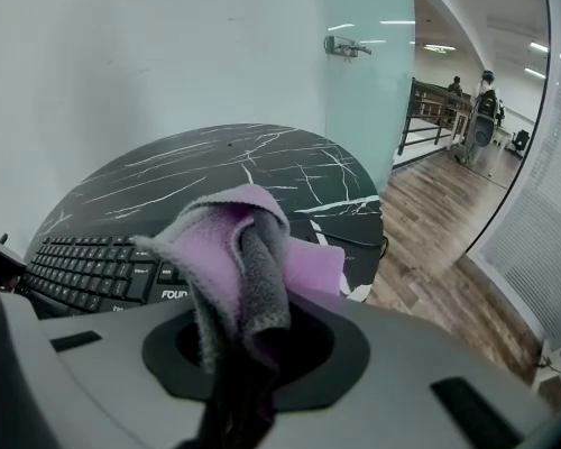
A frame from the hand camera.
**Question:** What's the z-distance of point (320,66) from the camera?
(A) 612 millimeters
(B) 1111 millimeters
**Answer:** A

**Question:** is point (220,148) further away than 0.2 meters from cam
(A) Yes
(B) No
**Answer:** A

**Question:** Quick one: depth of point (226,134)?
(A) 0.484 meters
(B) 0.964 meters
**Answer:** A

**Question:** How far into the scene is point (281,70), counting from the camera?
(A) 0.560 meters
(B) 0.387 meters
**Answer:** A

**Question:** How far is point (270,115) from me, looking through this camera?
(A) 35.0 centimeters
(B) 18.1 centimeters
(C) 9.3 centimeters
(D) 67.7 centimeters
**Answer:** D

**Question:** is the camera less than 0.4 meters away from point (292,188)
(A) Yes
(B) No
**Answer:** A

